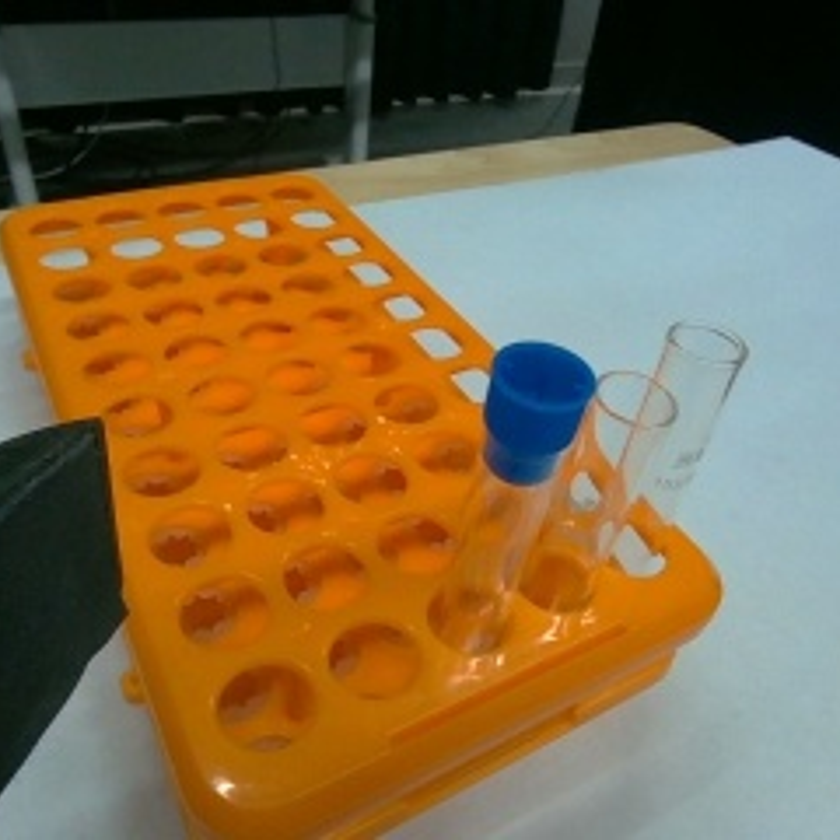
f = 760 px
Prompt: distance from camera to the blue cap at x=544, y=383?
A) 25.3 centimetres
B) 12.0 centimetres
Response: B)

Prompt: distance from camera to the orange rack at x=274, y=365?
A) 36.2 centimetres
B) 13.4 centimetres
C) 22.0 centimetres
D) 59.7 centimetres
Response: C)

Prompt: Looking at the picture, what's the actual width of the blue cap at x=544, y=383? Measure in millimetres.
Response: 14 millimetres

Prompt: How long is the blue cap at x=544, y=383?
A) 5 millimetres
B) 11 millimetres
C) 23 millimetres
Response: C)

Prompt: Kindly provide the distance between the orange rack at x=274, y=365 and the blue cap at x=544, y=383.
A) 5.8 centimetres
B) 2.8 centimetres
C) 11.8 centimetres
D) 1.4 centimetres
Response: C)

